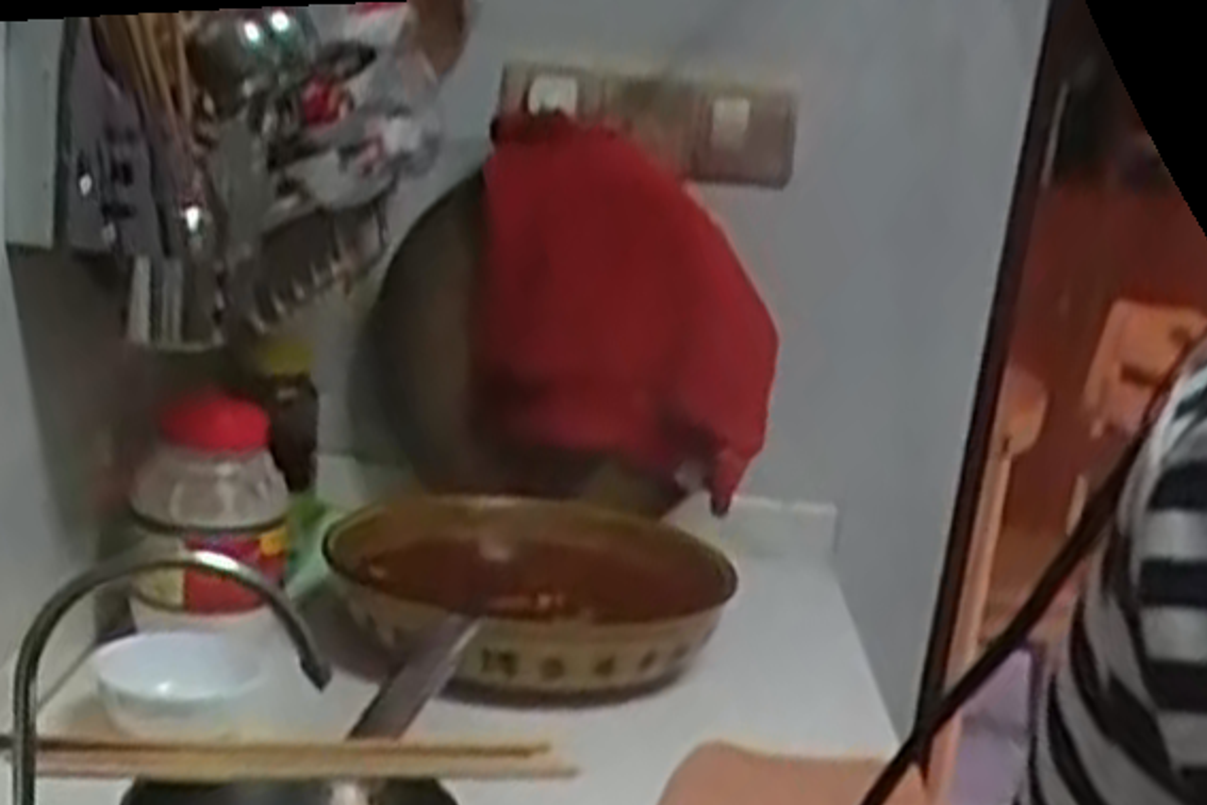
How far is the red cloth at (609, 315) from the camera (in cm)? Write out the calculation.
Endpoints: (501, 127), (722, 512)
Real size ≈ 39.3 cm
Size in pixels = √((722 − 501)² + (512 − 127)²) = 444 px
Focal length ≈ 1640 px
Distance from the camera = focal length × real size / size in pixels = 1640 × 39.3 / 444 = 145.2 cm
